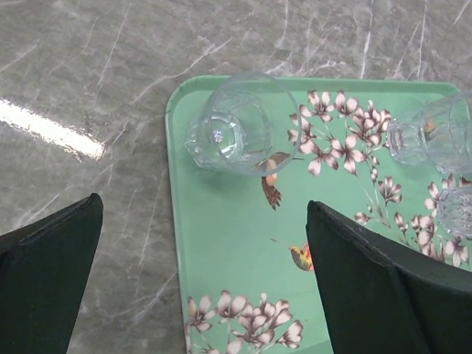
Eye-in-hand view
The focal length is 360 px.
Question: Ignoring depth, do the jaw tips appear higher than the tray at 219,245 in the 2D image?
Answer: yes

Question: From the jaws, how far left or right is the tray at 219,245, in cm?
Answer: 0.7 to the right

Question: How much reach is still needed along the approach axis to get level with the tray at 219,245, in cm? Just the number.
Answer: 8.5

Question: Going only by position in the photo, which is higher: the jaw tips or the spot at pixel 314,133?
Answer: the spot at pixel 314,133

